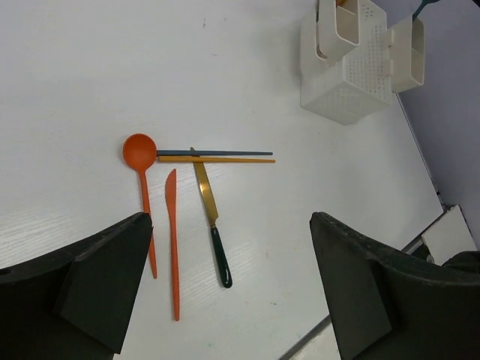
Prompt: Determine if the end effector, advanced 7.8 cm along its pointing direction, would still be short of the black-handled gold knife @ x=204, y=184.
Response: Yes

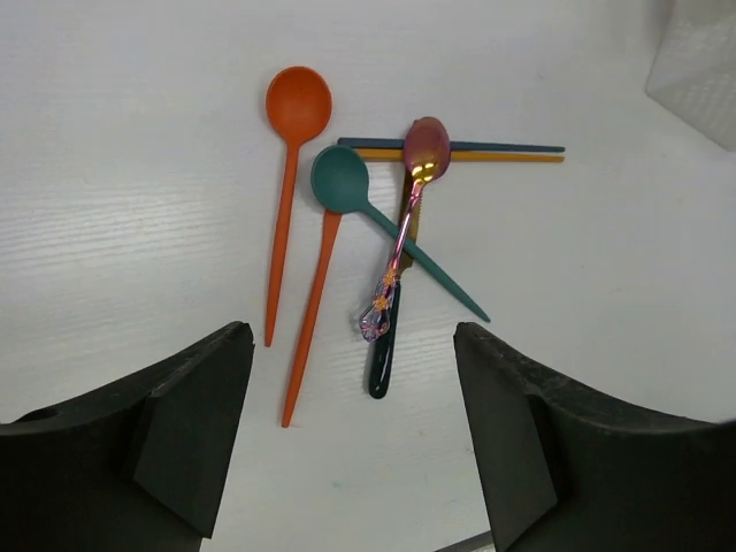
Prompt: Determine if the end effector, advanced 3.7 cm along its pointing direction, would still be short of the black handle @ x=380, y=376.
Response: Yes

